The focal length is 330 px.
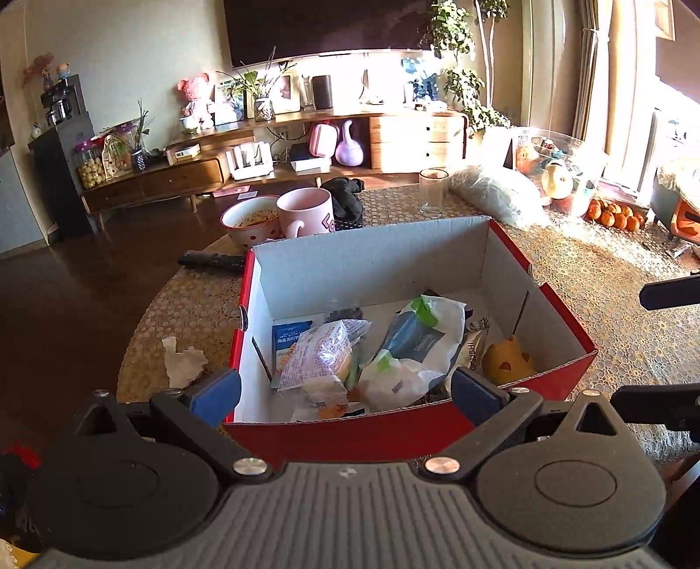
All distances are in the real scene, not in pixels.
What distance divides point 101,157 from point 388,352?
233.5 cm

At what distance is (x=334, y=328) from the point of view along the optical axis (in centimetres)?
28.6

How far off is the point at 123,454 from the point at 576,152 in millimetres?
778

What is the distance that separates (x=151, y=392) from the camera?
0.326 metres

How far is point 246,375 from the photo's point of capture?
0.801 feet

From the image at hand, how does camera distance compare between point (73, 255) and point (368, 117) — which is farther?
point (73, 255)

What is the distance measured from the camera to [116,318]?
120.9 centimetres

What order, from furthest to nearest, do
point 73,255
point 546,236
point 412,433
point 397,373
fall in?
point 73,255
point 546,236
point 397,373
point 412,433

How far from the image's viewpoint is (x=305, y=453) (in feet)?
0.705

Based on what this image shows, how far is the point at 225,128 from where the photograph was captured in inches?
64.21

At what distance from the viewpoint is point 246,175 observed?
1.780 metres

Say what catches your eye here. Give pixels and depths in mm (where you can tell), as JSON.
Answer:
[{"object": "yellow toy", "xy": [507, 363], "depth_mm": 269}, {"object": "crumpled tissue", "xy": [181, 360], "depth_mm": 334}, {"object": "black remote", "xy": [210, 260], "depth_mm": 498}, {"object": "pink mug", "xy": [306, 210]}, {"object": "black cloth", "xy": [345, 194], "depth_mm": 573}, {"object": "noodle bowl", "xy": [249, 218]}]

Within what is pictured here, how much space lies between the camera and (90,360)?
1035 millimetres

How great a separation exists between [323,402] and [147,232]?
198.0 cm

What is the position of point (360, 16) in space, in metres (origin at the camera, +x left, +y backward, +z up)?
(-0.069, -1.300, 1.473)

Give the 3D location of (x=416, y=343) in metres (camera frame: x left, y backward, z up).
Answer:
(-0.061, -0.284, -0.046)

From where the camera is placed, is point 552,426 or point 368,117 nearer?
point 552,426

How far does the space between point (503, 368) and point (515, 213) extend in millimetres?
357
